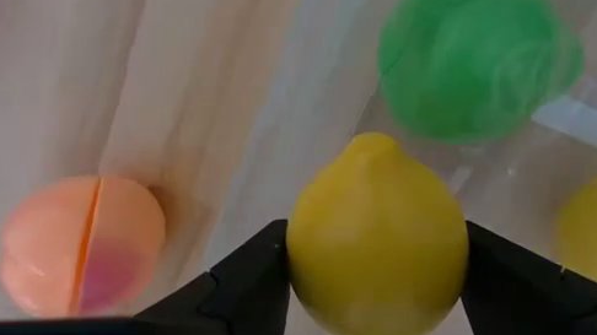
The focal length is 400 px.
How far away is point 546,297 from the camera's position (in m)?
0.061

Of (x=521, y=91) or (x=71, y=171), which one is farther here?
(x=71, y=171)

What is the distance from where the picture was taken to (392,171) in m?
0.083

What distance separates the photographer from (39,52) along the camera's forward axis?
0.525 feet

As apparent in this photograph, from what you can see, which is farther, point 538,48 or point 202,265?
point 202,265

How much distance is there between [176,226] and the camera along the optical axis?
175 mm

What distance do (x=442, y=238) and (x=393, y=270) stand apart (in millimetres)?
13

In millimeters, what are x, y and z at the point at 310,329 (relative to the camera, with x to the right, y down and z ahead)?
(6, 75, 183)

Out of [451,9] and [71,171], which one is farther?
[71,171]

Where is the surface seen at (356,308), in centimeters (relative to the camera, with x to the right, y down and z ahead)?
(1.2, 3.0, 8.2)

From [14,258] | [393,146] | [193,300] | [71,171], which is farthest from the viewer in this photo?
[71,171]

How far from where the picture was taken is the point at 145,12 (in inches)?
5.91

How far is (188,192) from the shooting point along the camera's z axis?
6.67 inches

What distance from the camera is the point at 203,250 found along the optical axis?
0.580 feet

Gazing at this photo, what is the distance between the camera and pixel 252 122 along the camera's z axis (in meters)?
0.157

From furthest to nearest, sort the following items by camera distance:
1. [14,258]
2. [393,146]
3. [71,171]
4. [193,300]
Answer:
[71,171]
[14,258]
[393,146]
[193,300]

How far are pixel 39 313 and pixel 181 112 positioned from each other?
0.084m

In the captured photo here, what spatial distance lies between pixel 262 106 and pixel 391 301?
9.6 cm

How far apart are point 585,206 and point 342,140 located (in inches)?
3.57

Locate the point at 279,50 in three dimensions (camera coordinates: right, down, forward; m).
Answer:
(-0.007, -0.043, 0.147)

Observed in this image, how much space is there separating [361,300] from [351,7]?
0.102 m

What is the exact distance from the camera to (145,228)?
6.09 inches

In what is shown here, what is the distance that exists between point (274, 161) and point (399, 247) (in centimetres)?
8.9
